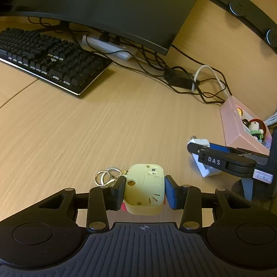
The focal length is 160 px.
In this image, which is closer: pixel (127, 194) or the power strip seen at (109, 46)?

Pixel (127, 194)

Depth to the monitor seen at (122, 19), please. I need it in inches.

11.9 in

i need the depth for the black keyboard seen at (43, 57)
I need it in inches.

10.2 in

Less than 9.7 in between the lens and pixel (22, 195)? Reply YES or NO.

YES

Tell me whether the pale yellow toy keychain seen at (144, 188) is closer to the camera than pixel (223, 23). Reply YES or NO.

YES

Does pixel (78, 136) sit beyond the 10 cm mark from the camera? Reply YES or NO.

YES

